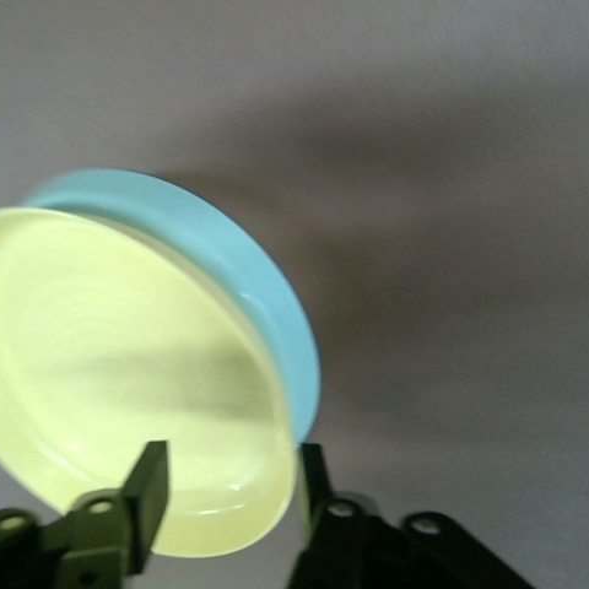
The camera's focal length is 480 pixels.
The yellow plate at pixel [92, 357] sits 9 centimetres from the gripper's fingertips.
